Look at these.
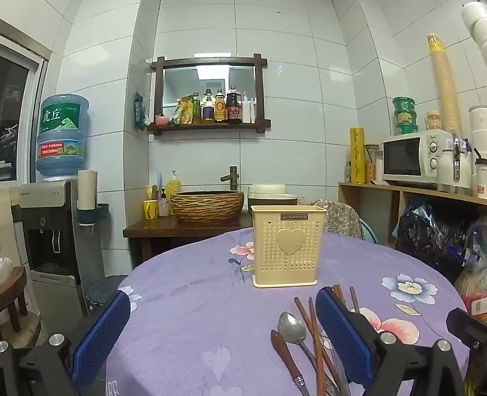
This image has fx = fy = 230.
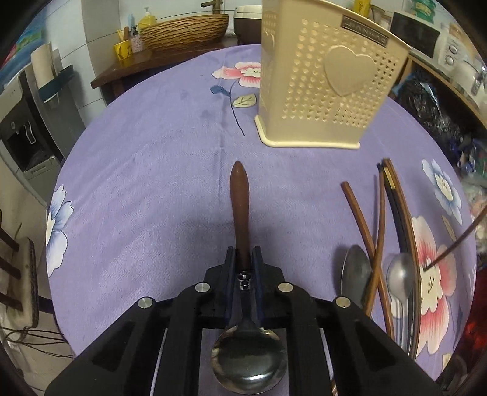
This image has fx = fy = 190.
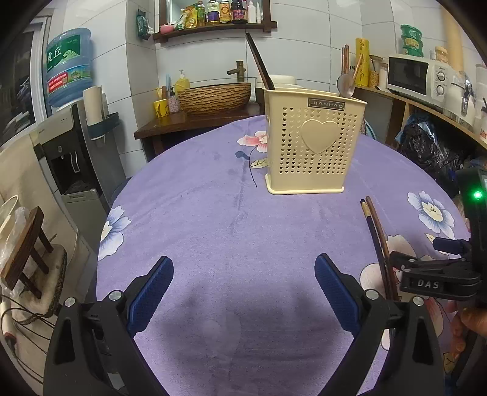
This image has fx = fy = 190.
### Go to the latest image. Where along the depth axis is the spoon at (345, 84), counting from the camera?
roughly 208 mm

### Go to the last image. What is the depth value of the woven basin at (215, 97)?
roughly 714 mm

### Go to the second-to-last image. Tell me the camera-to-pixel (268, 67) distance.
roughly 125 mm

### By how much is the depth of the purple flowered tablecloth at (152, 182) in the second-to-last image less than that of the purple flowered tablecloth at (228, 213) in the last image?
96 mm

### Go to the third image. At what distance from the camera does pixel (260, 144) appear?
roughly 443 mm

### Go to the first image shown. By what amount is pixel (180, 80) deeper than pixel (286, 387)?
roughly 1204 mm

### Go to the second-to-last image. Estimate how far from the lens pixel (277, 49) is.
roughly 100 mm

